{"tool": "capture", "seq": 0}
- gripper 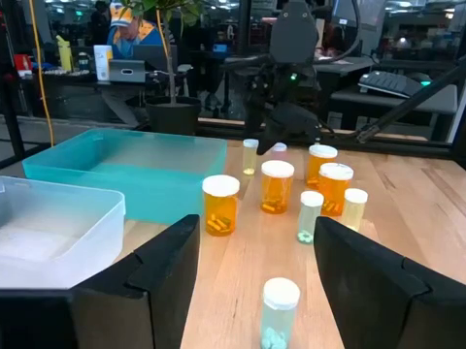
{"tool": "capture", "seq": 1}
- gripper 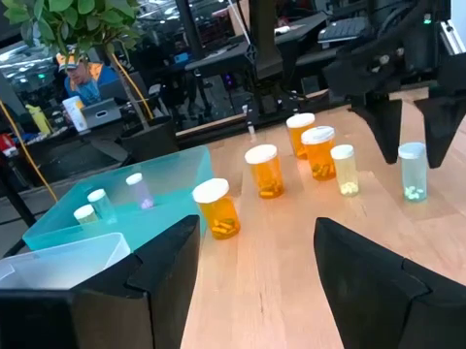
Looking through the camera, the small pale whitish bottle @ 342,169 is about 37.2cm away.
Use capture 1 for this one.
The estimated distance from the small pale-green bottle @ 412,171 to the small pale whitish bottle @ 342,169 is 7.3cm.
